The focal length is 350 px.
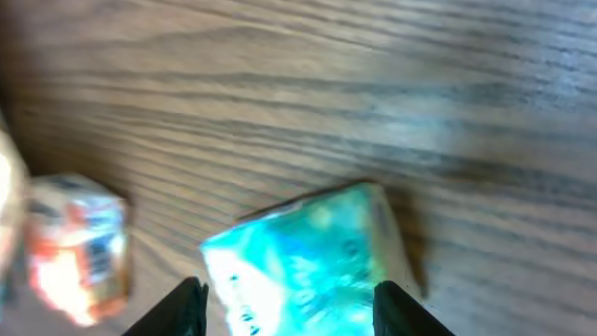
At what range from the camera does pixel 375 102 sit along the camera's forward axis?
0.131 m

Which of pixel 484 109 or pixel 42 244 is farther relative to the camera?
pixel 42 244

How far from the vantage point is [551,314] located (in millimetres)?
117

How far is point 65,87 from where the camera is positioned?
0.680ft

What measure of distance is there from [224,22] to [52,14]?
0.401ft

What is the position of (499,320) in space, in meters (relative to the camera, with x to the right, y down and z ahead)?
(0.072, 0.054, 0.125)

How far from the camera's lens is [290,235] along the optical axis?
0.400ft

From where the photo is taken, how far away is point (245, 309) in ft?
0.424

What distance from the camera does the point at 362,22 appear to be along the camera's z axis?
128 mm

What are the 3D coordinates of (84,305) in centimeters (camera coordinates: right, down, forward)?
(-11.6, 7.4, 18.9)

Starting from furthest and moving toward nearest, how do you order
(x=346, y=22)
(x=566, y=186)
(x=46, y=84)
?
(x=46, y=84), (x=346, y=22), (x=566, y=186)

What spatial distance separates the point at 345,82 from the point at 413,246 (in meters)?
0.068

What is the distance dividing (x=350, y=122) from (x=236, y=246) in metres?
0.063

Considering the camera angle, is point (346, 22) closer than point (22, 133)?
Yes

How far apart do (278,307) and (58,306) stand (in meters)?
0.152

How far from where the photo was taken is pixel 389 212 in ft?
0.434

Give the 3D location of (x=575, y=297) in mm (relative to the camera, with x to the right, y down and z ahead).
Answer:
(90, 42, 114)

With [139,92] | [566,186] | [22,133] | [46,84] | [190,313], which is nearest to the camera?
[190,313]

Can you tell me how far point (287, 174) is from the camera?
0.152 metres

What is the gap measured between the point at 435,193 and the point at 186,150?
11.7cm

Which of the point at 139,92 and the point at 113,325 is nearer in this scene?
the point at 139,92

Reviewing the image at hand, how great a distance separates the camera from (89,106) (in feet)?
0.660

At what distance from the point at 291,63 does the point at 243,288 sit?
0.089 m
